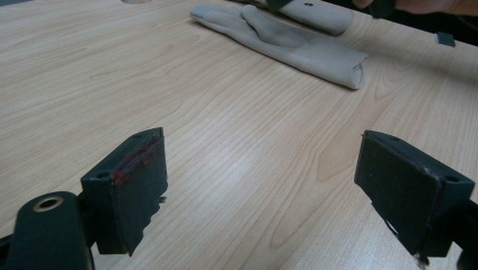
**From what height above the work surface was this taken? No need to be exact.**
It's 14 cm up.

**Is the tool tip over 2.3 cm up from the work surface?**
yep

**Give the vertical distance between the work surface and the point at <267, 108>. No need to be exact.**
It's 0 cm up.

